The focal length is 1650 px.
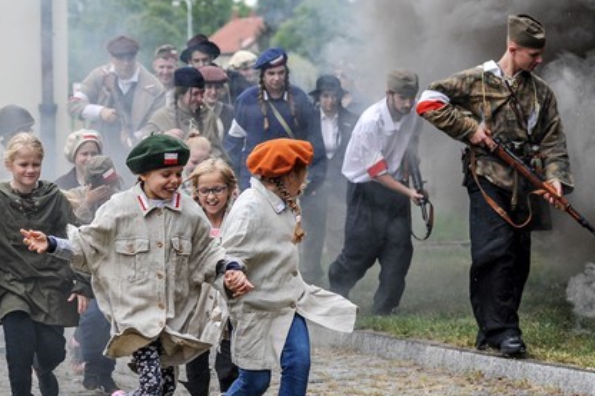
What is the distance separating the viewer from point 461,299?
13763 mm

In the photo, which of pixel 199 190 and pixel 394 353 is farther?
pixel 394 353

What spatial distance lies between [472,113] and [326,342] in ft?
8.39

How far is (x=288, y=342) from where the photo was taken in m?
7.75

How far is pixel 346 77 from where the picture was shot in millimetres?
16764

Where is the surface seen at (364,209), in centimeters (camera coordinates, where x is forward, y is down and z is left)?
(1284, 9, -51)

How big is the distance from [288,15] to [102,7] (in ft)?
121

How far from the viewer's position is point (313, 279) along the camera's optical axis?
14563 millimetres

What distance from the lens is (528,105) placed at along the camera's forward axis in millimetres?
10510

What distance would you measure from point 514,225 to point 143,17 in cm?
6406

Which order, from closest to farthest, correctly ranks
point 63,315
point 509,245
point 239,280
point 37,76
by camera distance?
point 239,280 → point 63,315 → point 509,245 → point 37,76

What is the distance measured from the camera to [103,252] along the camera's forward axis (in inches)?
295

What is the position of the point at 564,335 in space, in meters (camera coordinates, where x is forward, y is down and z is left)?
(11.37, 0.94, -1.82)

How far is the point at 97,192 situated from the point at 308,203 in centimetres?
419

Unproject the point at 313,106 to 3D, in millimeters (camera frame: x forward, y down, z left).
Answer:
(13362, -739, -132)

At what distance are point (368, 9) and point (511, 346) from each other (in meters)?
4.99

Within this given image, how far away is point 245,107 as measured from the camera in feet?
42.8

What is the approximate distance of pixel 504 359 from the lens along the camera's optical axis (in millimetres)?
10234

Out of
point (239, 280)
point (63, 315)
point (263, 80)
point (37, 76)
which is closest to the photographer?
point (239, 280)

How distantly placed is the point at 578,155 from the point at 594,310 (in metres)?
1.29

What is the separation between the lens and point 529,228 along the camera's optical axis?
419 inches

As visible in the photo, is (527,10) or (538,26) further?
(527,10)

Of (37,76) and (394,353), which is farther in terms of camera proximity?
(37,76)
